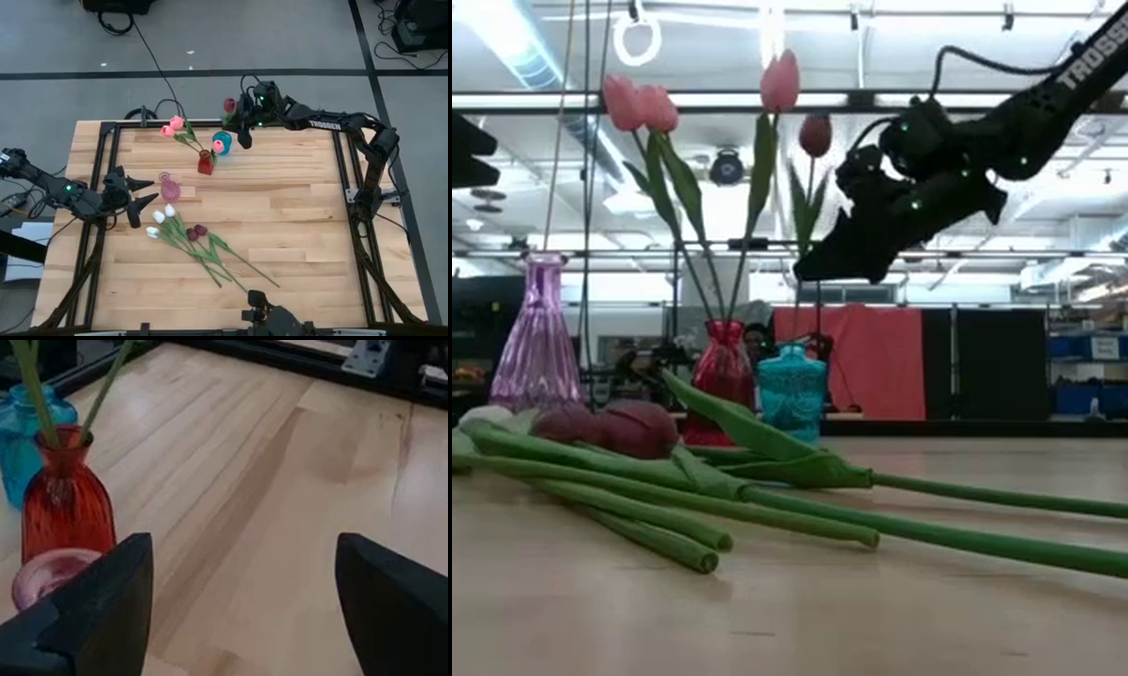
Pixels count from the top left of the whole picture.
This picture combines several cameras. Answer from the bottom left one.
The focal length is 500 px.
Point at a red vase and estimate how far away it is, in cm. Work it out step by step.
Pixel: (66, 505)
Opposite edges: (25, 495), (103, 487)
Size in pixels = sqrt((103 - 25)^2 + (495 - 487)^2) = 78 px
True size ≈ 5.1 cm
Distance from the camera = focal length * true size / size in pixels = 500 * 5.1 / 78 = 32.7 cm
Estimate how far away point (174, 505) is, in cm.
44.7
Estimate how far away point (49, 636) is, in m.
0.062
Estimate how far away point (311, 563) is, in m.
0.400
